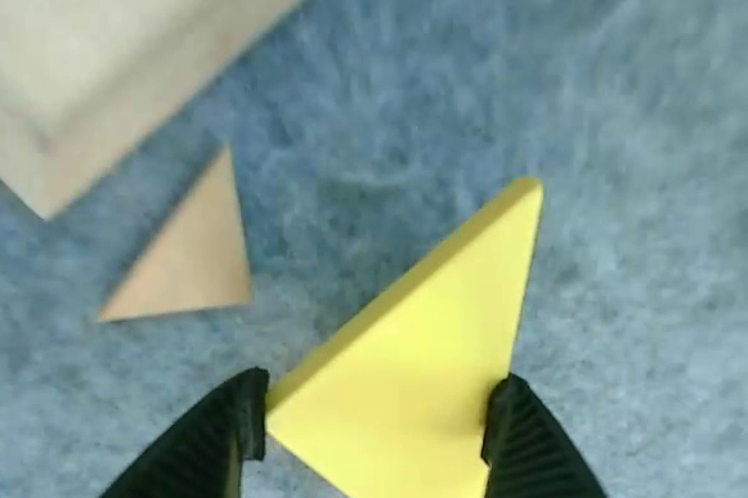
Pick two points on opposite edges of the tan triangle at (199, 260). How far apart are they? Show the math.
Real size ≈ 2.4 cm
Endpoints: (160, 231), (250, 297)
Size in pixels = √((250 - 160)² + (297 - 231)²) = 112 px
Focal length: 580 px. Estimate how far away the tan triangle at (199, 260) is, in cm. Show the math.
Depth = focal length × real size / size in pixels = 580 × 2.4 / 112 = 12.4 cm
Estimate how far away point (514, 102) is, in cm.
12.3
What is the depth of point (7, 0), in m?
0.110
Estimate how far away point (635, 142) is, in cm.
12.7
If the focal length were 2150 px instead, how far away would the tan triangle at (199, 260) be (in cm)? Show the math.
Depth = focal length × real size / size in pixels = 2150 × 2.4 / 112 = 46.1 cm
